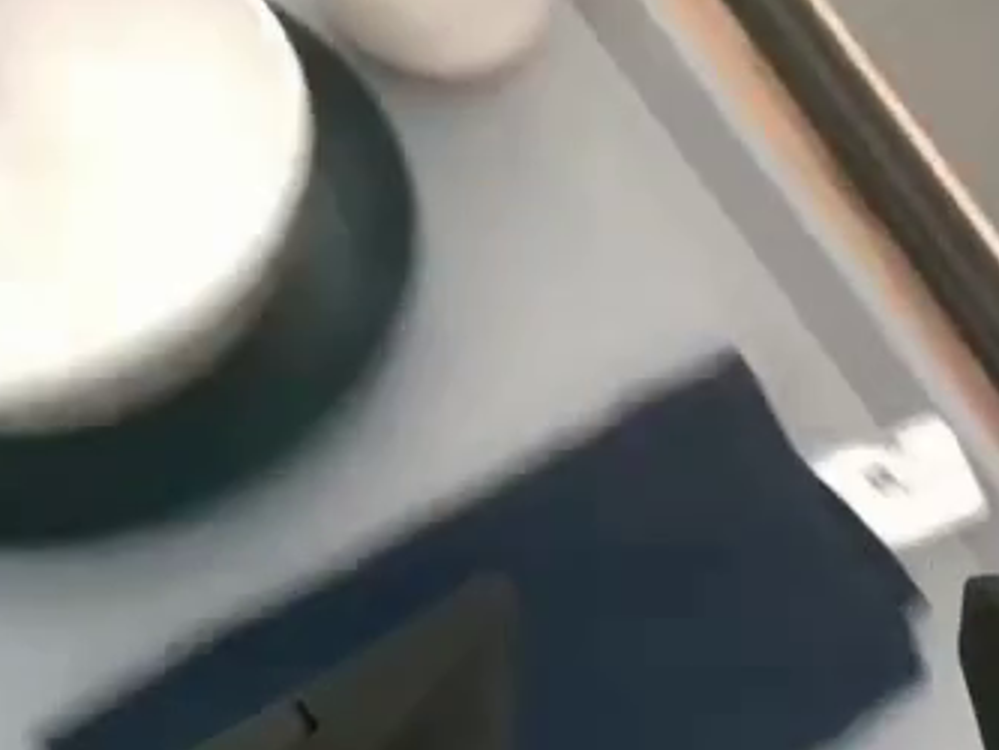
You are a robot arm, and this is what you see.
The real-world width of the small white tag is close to 4.0 cm.
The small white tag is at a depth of 32.4 cm.
